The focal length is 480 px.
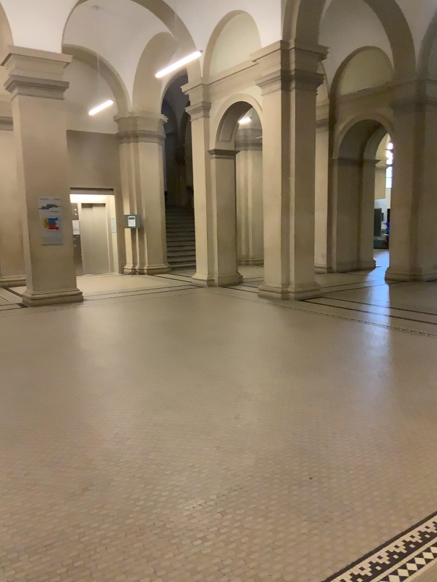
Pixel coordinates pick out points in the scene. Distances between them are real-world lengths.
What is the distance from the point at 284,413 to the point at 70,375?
7.39 feet

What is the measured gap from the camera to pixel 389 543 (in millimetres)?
2277

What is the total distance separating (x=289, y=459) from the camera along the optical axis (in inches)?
122

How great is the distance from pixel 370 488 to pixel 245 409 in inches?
53.7

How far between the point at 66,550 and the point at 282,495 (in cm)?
116

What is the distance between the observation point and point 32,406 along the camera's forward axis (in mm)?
4062

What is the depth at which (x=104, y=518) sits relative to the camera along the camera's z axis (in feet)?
8.29

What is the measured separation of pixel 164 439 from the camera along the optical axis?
11.3 ft

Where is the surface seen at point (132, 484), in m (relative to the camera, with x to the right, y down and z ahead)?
(-0.50, 1.18, 2.85)

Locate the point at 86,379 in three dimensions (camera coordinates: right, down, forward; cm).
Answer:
(-128, 93, 471)

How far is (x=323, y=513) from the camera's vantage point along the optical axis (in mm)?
2529

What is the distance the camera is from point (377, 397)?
4.11 meters

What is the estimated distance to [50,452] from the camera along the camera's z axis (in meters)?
3.26

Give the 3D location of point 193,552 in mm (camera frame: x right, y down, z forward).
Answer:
(-113, 1255, 2260)

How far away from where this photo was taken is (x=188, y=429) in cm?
358
